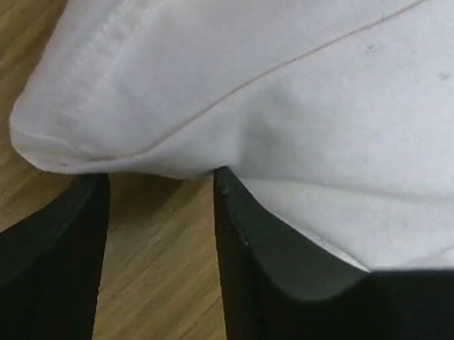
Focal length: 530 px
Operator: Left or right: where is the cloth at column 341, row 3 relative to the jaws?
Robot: right
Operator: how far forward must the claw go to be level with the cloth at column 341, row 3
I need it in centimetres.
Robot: around 1.3 cm
